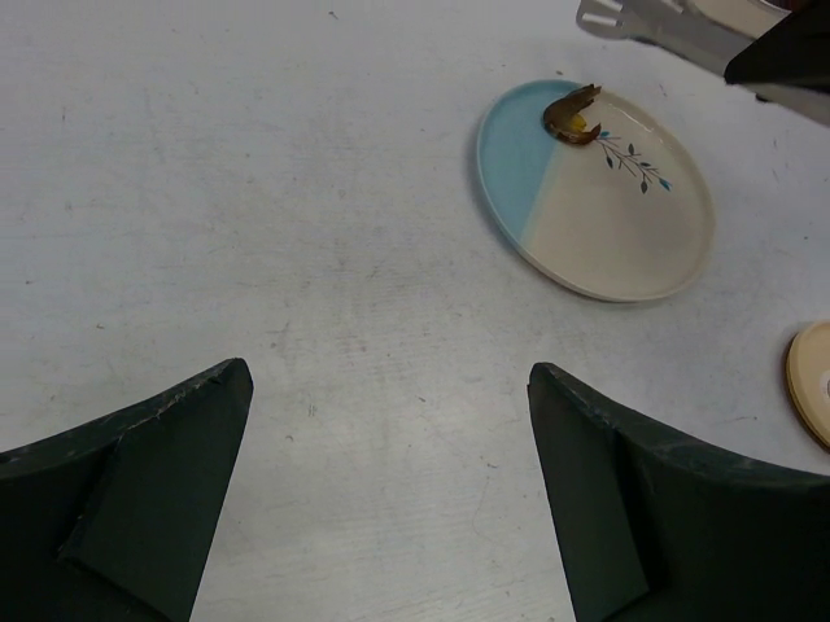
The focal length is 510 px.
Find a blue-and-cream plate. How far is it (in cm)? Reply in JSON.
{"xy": [612, 214], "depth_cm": 39.8}
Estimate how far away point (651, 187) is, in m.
0.42
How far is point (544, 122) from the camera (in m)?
0.42
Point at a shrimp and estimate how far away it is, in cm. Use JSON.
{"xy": [560, 115], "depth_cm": 41.7}
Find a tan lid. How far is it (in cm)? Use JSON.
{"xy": [808, 362], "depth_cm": 38.3}
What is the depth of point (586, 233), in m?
0.38
